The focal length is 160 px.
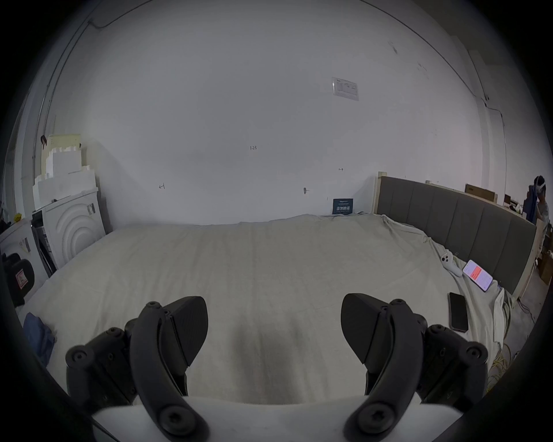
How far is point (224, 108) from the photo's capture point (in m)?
0.833

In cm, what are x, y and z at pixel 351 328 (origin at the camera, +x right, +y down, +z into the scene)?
(4.8, 6.9, 8.4)

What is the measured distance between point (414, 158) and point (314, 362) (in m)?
1.784

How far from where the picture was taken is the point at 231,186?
0.999 meters

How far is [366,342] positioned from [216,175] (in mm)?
1056

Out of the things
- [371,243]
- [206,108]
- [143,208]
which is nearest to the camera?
[371,243]

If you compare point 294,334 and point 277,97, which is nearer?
point 294,334

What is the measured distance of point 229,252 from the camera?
63.5 centimetres

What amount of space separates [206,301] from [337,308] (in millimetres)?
343

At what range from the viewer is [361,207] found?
1.198 meters

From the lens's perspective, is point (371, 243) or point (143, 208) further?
point (143, 208)

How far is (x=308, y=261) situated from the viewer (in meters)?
0.573

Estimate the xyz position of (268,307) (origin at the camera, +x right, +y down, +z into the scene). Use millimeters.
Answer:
(-20, 217, 377)

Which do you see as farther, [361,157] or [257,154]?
[361,157]

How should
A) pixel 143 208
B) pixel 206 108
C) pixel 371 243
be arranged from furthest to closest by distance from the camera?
pixel 143 208, pixel 206 108, pixel 371 243

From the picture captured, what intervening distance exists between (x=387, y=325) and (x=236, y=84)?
1217 mm

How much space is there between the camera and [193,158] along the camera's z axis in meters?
0.902

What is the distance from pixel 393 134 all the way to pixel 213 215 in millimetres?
1586

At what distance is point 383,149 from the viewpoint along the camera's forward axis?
1.072m

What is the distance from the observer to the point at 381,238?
0.705 m

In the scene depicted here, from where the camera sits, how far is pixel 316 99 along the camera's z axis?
0.892 m

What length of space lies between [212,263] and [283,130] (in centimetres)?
87.0

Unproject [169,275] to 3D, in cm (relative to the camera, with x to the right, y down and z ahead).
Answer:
(-36.3, 18.4, 46.0)
